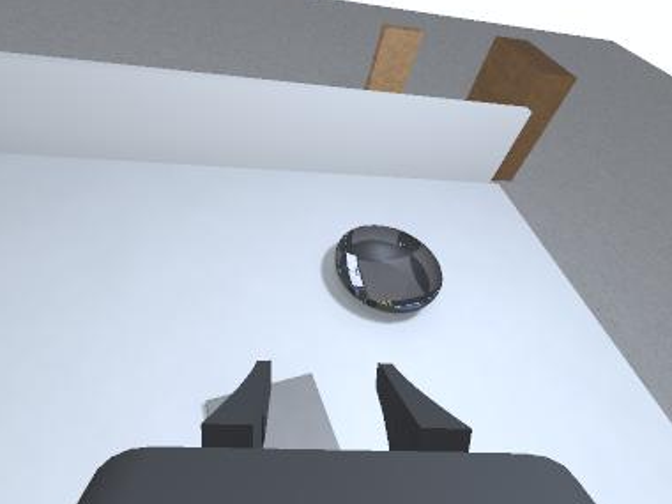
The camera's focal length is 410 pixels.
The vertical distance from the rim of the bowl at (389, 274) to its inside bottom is 3.9 cm.
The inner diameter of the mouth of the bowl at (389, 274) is 14.6 cm.
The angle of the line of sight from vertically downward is 45 degrees.
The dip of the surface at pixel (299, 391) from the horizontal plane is 0 degrees.
